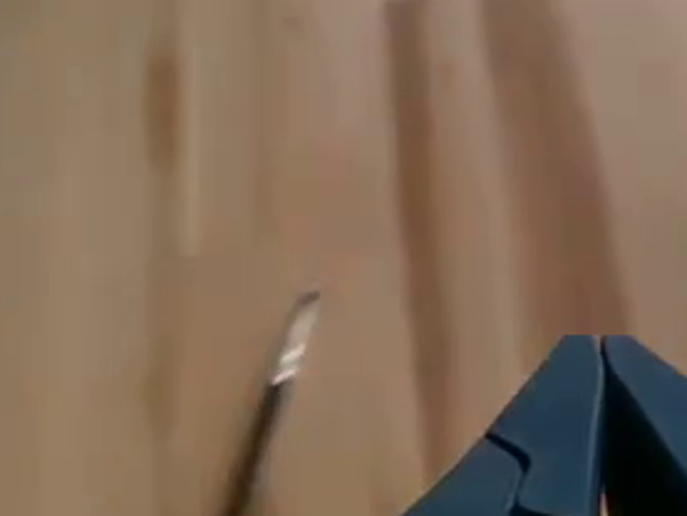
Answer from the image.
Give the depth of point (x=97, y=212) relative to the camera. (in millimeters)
351 mm

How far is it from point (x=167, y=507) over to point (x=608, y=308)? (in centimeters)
17.8 cm

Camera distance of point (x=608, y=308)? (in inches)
12.2 in

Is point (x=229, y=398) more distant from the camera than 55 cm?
no

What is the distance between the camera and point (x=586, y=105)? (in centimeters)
34.0 cm

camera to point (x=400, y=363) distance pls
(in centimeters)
31.5 cm

